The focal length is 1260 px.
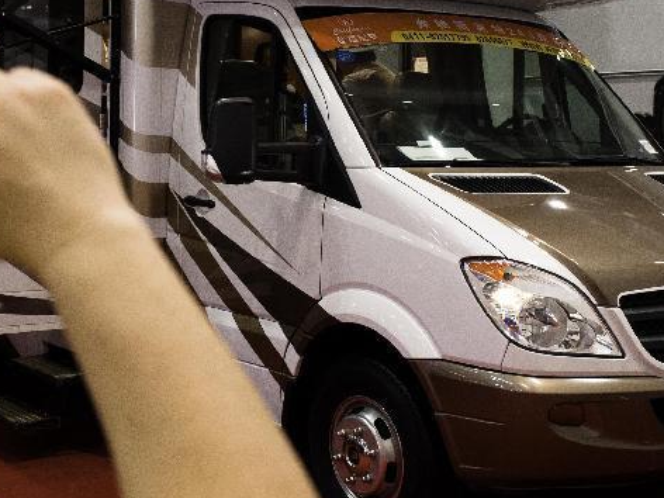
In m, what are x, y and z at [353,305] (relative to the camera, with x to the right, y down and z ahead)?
(0.08, 0.22, 4.79)

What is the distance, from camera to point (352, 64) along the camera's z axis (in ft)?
16.8

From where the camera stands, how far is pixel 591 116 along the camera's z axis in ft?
18.9

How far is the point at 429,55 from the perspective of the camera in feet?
17.4

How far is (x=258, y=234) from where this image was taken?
17.2 feet

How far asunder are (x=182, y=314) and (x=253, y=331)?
15.0 feet

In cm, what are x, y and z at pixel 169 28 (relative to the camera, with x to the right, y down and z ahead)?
(-75, -102, 574)

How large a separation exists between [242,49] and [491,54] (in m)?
1.09

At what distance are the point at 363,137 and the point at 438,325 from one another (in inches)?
33.5

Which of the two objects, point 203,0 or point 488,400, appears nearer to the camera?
point 488,400

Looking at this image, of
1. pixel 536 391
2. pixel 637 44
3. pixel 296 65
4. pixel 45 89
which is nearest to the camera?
pixel 45 89

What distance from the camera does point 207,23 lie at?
559 cm

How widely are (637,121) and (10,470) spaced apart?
336cm

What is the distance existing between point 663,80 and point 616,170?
2.86 m

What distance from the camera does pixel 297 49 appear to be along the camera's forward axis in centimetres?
512

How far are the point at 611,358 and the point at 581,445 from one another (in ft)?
1.05

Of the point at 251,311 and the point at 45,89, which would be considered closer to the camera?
the point at 45,89

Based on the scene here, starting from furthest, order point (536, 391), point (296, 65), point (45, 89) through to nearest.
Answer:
point (296, 65)
point (536, 391)
point (45, 89)

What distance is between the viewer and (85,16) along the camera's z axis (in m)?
5.92

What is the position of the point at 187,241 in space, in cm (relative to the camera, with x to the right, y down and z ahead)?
(-65, -3, 565)

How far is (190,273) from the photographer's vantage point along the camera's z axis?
5.63 m

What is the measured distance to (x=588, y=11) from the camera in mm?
8415

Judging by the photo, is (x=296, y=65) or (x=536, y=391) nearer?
(x=536, y=391)
